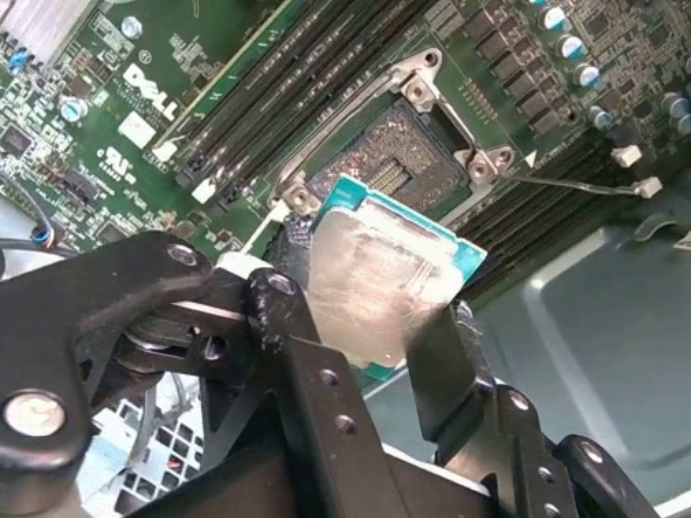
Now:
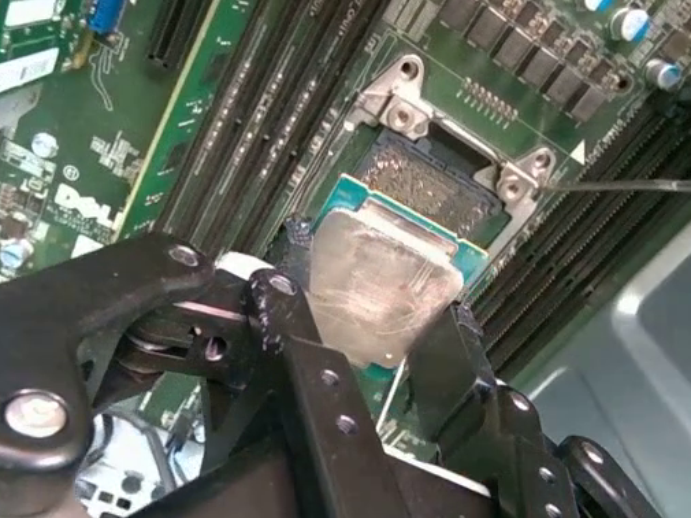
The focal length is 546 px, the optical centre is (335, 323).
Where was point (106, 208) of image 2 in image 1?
[163, 95]
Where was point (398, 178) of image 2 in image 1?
[400, 138]
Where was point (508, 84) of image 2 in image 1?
[496, 92]
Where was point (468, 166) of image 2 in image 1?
[452, 145]
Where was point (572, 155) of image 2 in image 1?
[526, 158]
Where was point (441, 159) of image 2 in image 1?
[435, 133]
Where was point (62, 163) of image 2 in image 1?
[140, 47]
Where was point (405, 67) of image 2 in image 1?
[429, 57]
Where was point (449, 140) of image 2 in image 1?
[444, 121]
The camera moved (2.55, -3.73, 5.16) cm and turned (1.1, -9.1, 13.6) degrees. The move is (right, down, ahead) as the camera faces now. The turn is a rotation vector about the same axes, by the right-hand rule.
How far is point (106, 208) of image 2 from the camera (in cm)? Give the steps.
Match in image 1: (163, 95)
Lens distortion: small
Without the rotation = (163, 95) rotated by (-1.1, 9.1, -13.6) degrees = (210, 151)
Parallax in x = 210 − 106 = 104 px
Pixels from centre = 210 − 335 = -125 px
Depth = (focal length × move right − pixels from centre × move ahead) ÷ parallax = (546 × 2.55 − (-125) × 5.16) ÷ 104 = (1392.3 − (-645)) ÷ 104 = 2037.3 ÷ 104 = 19.6 cm
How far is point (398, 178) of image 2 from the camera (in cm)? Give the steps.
Match in image 1: (400, 138)
Lens distortion: small
Without the rotation = (400, 138) rotated by (-1.1, 9.1, -13.6) degrees = (443, 124)
Parallax in y = 124 − 178 = -54 px
Pixels from centre = 124 − 323 = -199 px
Depth = (focal length × move down − pixels from centre × move ahead) ÷ parallax = (546 × (-3.73) − (-199) × 5.16) ÷ (-54) = (-2036.58 − (-1026.84)) ÷ (-54) = -1009.74 ÷ (-54) = 18.7 cm
